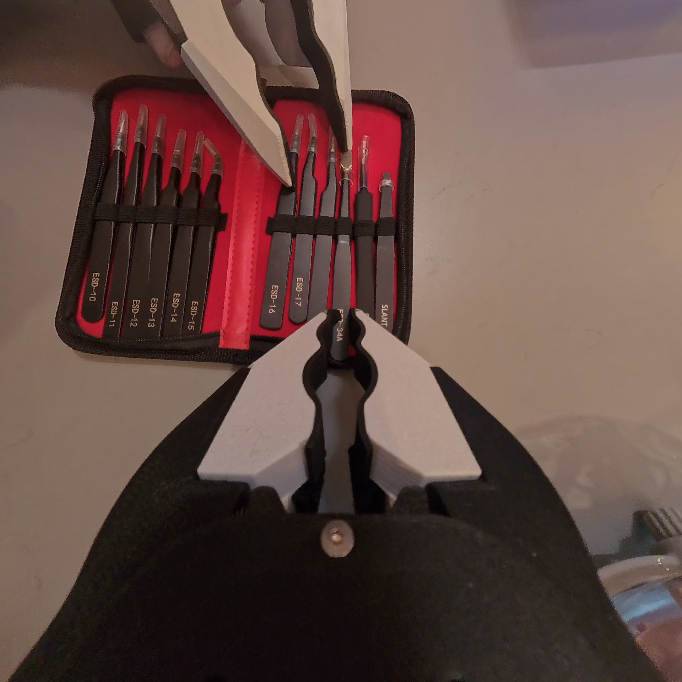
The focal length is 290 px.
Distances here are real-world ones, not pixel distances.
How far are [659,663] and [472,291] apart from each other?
0.173 m

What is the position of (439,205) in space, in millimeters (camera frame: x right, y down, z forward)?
(59, -82, 172)

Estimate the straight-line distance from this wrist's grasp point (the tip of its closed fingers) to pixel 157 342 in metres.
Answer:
0.098

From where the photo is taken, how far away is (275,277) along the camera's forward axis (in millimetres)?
155

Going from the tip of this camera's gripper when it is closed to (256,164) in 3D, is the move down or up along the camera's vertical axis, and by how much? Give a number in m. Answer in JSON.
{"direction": "up", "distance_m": 0.087}

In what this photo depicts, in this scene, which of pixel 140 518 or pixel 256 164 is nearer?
pixel 140 518

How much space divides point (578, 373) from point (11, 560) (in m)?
0.310

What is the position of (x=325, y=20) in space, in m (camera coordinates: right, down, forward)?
(-0.007, -0.143, 0.128)

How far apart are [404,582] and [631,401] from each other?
0.189 metres

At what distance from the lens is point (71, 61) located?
179 millimetres

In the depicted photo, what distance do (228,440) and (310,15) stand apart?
6.89 inches

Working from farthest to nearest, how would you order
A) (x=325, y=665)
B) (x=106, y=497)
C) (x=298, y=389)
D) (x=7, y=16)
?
(x=7, y=16) → (x=106, y=497) → (x=298, y=389) → (x=325, y=665)

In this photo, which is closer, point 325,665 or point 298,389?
point 325,665

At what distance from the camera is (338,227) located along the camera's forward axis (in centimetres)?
15.9

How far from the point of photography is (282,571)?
0.045 m

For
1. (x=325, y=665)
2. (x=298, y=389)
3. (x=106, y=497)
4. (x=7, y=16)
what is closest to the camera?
(x=325, y=665)

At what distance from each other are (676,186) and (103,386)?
356mm

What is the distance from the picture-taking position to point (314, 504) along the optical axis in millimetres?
148

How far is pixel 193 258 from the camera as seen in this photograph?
157mm

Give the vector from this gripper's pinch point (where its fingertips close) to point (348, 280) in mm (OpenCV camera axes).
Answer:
(4, -18, 3)

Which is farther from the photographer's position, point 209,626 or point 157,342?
point 157,342

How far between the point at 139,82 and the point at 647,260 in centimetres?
32.0

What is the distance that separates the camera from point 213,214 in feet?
0.516

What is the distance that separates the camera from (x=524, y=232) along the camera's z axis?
6.73 inches

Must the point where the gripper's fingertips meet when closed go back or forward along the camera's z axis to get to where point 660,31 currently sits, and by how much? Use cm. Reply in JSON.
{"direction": "forward", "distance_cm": 3.9}

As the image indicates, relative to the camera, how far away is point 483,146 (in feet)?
0.584

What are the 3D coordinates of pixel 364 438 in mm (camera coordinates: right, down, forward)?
(6, 25, 72)
